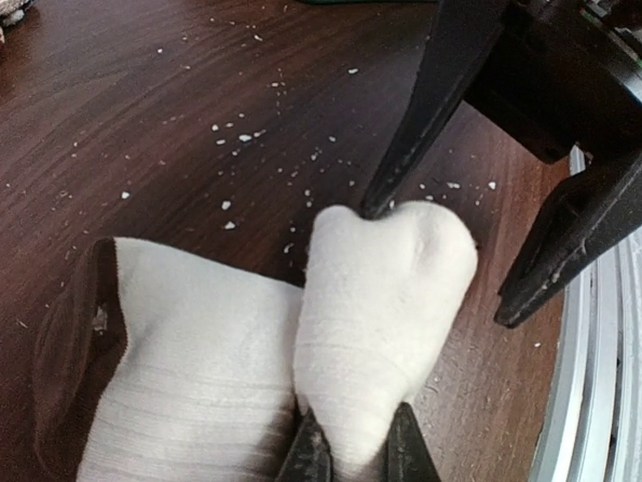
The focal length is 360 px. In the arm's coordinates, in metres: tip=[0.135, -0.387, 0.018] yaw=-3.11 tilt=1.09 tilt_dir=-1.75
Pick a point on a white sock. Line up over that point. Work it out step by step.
White sock: at (390, 279)
Going straight down, the gripper lands at: (358, 418)
Offset right in the picture ≈ -0.001 m
Offset up in the picture ≈ 0.033 m
Picture right, in the arm's axes = (cos(yaw), sin(yaw)) = (cos(-3.11), sin(-3.11)) = (-1.000, -0.032)
Picture up, in the arm's axes = (-sin(yaw), cos(yaw)) = (0.032, -1.000)
Move = offset right × picture right + offset up × picture up = -0.001 × (-1.000, -0.032) + 0.033 × (0.032, -1.000) = (0.002, -0.033) m
Goal = tip + move = (0.135, -0.387) + (0.002, -0.033) = (0.137, -0.420) m
Length of the move = √(0.002² + (-0.033)²) = 0.033 m
Lined up before the move (within 0.02 m)? 0.033 ≥ 0.02, so no
